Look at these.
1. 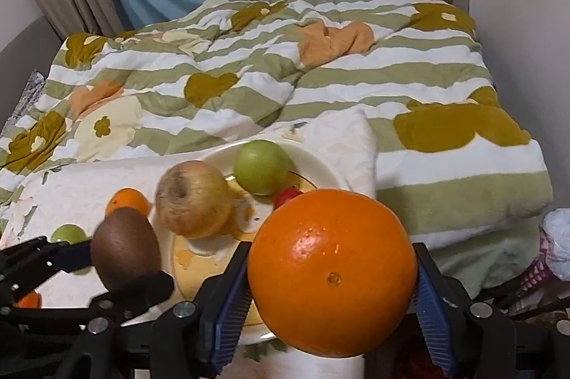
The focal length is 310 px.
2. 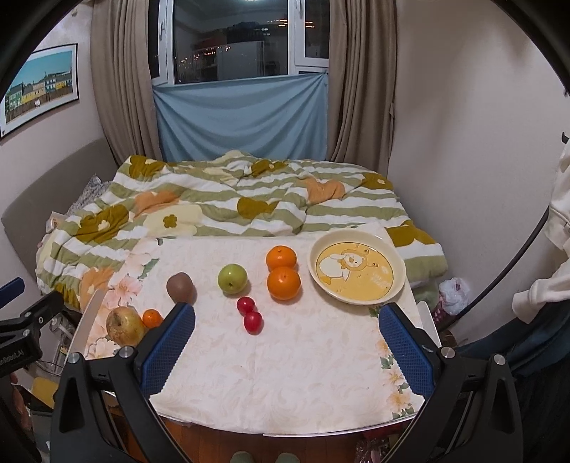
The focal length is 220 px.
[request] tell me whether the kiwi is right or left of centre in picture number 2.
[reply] Left
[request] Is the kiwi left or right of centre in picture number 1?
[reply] Left
